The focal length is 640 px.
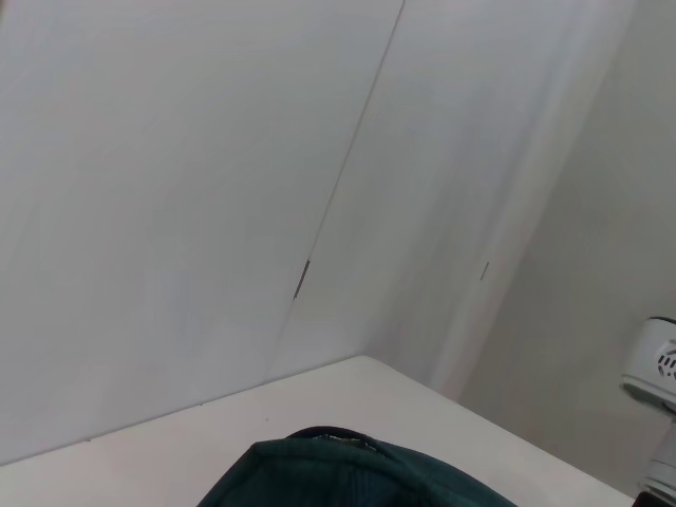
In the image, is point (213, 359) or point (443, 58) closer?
point (213, 359)

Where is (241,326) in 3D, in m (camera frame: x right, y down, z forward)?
(-0.080, 0.063, 0.575)

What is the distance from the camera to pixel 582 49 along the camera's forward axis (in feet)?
3.753

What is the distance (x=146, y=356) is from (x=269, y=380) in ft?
0.702

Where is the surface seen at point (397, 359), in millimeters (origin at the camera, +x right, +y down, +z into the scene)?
(104, 162, 1009)

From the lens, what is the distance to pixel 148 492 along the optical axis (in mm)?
434

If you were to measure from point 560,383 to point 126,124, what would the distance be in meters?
1.312

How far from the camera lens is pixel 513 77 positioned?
89.4cm

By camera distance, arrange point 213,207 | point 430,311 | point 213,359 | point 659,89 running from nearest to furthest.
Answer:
point 213,207 → point 213,359 → point 430,311 → point 659,89

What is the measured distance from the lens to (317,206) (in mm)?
595

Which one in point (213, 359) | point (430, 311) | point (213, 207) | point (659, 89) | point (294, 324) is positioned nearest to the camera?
point (213, 207)

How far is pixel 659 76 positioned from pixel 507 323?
2.043 feet

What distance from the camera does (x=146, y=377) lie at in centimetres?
48.9

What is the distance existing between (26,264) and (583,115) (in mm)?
1292

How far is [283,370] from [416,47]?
0.356m

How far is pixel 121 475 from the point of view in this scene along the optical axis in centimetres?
44.0

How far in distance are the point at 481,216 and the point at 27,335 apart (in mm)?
798

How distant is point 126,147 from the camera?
1.248ft

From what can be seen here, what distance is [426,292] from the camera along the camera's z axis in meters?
0.983

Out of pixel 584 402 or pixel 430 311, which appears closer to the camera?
pixel 430 311

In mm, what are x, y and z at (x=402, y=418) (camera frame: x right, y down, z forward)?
(81, 184, 729)

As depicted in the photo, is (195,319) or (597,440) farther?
(597,440)

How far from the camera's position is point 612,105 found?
1411mm
